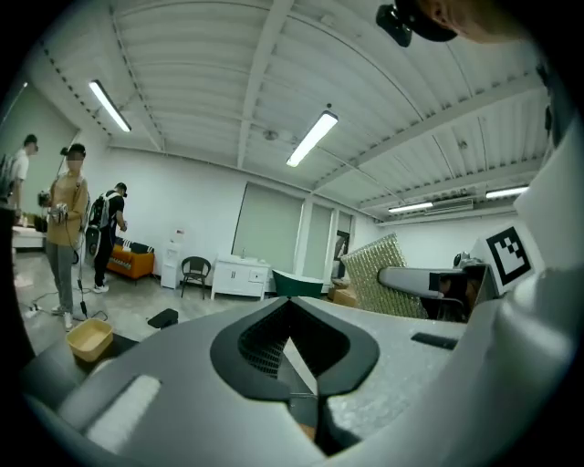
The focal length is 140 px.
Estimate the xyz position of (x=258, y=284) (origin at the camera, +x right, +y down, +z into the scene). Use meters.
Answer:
(-0.615, 1.078, 2.545)

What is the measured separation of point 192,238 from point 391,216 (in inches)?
241.22

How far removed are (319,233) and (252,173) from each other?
2426 mm

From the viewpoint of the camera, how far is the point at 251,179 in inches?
127.29

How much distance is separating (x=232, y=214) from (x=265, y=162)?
4.595ft

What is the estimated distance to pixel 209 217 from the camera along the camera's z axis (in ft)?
9.121

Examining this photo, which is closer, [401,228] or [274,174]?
[274,174]

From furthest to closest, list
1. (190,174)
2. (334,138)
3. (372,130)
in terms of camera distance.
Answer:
1. (190,174)
2. (334,138)
3. (372,130)

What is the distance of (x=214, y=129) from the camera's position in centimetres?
191.5

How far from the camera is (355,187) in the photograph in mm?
3257

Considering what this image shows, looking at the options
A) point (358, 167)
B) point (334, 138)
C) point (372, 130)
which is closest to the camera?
point (372, 130)

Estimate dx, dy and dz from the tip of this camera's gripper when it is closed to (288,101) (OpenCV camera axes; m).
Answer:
(-0.026, -1.677, 1.274)

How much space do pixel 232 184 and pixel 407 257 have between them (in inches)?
219.14

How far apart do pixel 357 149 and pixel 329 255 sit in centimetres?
280.0

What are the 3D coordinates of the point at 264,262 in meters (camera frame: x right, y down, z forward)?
(-0.594, 0.759, 3.058)

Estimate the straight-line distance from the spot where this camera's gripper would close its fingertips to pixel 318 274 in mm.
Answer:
3886

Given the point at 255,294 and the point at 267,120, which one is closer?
the point at 267,120

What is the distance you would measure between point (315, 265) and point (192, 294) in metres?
2.991

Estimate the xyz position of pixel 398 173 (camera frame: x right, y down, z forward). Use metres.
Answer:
(2.220, -1.138, 2.298)

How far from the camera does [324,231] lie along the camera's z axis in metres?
3.919

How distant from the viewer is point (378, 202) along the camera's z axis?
3.534 metres

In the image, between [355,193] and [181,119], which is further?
[355,193]

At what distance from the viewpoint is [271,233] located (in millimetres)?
3360

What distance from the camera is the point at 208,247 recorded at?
2719 mm

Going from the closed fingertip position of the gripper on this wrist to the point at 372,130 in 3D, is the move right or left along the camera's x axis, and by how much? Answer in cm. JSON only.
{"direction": "right", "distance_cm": 119.4}

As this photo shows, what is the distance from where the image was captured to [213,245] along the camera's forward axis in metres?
2.767

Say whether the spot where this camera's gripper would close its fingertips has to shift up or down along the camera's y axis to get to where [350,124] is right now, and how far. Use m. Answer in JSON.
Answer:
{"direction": "up", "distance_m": 1.533}
